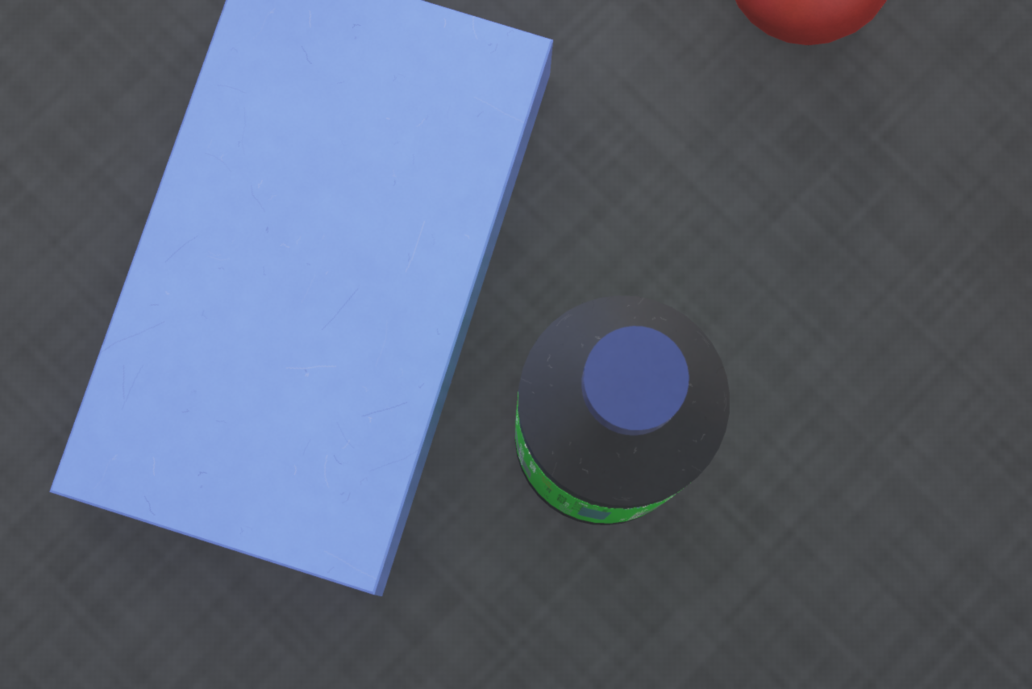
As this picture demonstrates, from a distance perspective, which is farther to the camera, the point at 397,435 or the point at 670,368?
the point at 397,435

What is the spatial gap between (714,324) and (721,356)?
12 mm

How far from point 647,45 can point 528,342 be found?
0.416ft

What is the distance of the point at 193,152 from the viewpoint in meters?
0.596

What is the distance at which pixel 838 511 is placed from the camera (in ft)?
2.029

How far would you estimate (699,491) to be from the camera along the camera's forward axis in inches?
24.37

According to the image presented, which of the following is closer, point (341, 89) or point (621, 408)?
point (621, 408)

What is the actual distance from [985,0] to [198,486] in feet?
1.171

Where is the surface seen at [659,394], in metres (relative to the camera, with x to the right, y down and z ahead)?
(0.041, 0.014, 0.470)

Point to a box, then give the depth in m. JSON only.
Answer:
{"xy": [308, 280], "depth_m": 0.589}

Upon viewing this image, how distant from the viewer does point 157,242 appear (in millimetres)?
591

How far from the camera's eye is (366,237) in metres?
0.592

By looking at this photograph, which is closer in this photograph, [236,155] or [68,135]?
[236,155]

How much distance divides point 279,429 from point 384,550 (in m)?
0.056

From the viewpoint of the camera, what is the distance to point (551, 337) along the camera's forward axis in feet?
1.688

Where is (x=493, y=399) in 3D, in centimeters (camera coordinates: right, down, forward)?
(-0.8, 2.1, 62.4)

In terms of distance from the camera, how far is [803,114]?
0.644 metres

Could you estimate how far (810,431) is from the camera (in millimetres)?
623
